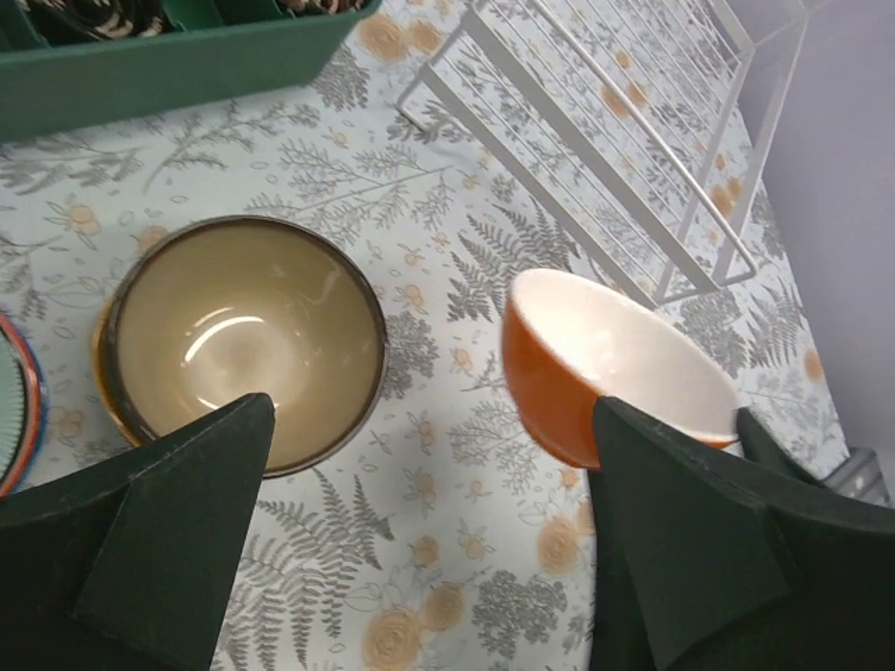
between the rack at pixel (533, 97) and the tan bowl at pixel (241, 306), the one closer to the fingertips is the tan bowl.
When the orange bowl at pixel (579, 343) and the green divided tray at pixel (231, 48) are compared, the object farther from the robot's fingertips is the green divided tray.
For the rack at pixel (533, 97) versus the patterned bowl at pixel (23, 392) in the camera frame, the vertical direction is up.
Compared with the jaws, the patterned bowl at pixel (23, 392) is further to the left in the image.
